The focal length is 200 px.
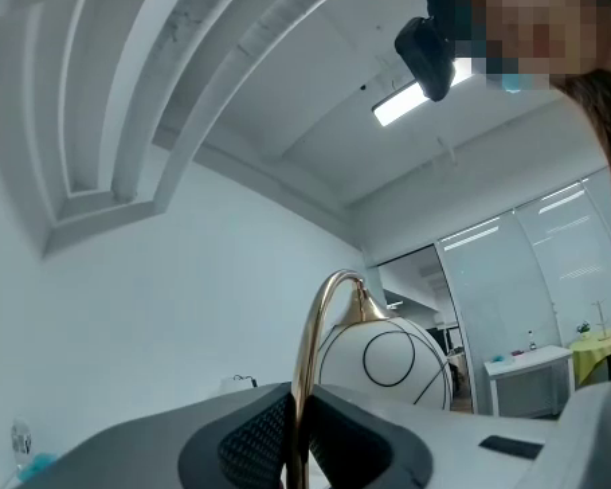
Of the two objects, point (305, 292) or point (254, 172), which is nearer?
point (305, 292)

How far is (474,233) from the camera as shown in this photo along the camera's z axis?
214.5 cm

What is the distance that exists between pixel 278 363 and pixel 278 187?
179.6 cm

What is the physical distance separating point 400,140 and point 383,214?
3.549 ft

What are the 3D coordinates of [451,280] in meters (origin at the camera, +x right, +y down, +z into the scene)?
(1.842, 0.393, 2.199)

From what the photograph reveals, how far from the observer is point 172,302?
870 mm

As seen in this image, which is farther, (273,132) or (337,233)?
(337,233)

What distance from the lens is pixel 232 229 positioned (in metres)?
1.368

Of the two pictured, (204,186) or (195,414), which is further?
(204,186)

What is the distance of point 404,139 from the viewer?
7.852 feet

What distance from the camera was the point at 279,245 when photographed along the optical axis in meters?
1.654

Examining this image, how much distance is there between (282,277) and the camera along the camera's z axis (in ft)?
4.964

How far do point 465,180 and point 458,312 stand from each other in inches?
67.95

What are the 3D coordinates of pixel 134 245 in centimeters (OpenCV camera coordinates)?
(-85.2, -2.5, 84.7)

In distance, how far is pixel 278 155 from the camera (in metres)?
2.315

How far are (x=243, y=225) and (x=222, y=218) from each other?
170 millimetres

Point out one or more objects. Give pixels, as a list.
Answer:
- globe (391,358)

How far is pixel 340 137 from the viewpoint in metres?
2.382
